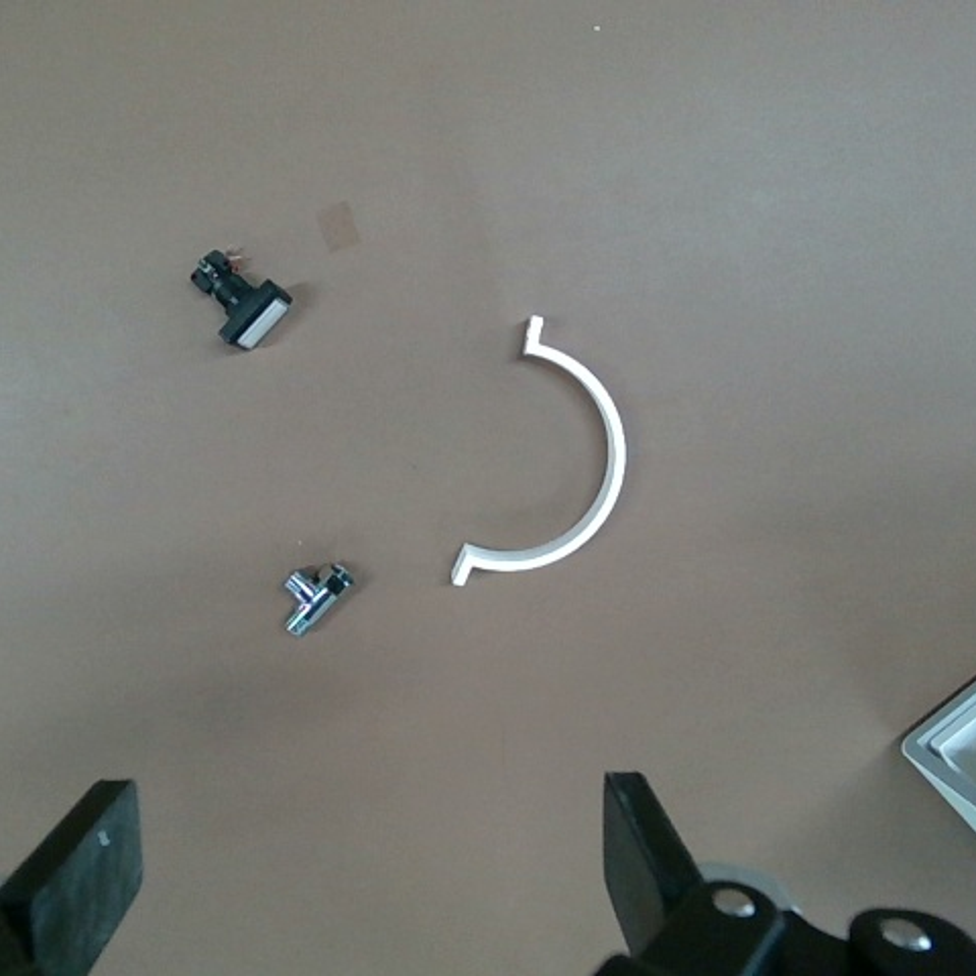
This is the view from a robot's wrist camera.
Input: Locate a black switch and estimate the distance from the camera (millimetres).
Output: x=240, y=301, 528 millimetres
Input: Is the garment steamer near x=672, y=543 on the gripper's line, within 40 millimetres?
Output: There isn't a garment steamer in this view.
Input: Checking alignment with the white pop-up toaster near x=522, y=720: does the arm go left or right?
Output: I can't answer that: there isn't a white pop-up toaster in the photo.
